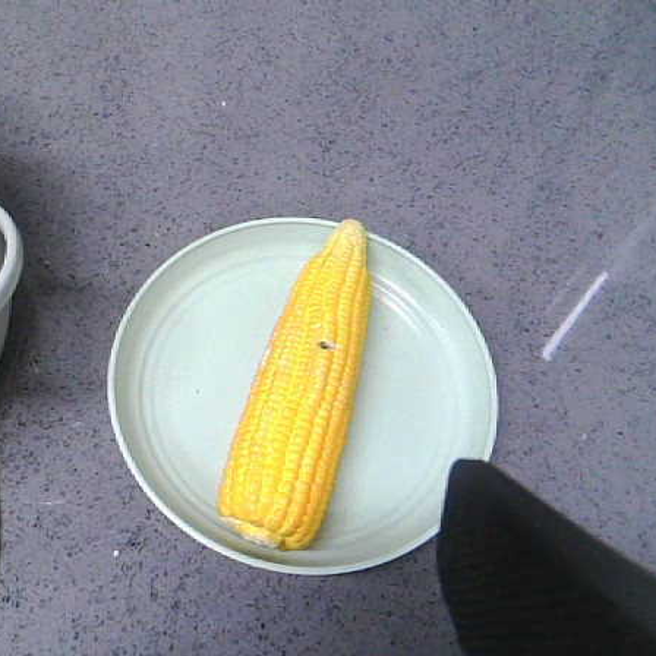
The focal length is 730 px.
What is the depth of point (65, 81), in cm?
50.8
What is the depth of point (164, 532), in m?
0.36
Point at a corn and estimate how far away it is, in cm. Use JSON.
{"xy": [277, 483], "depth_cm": 32.1}
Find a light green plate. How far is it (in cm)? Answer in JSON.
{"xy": [195, 328], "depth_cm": 39.9}
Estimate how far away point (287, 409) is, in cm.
33.5
